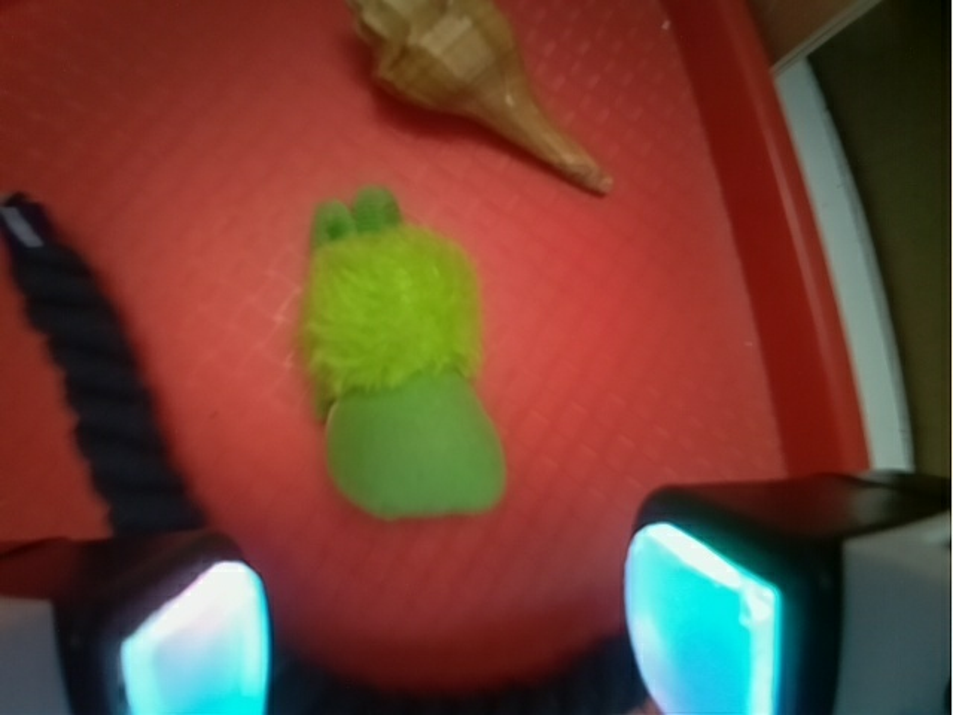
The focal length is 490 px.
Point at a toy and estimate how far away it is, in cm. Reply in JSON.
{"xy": [392, 294], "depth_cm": 9.2}
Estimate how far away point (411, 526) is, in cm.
12.1
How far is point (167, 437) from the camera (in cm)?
11.3
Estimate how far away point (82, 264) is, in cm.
10.3
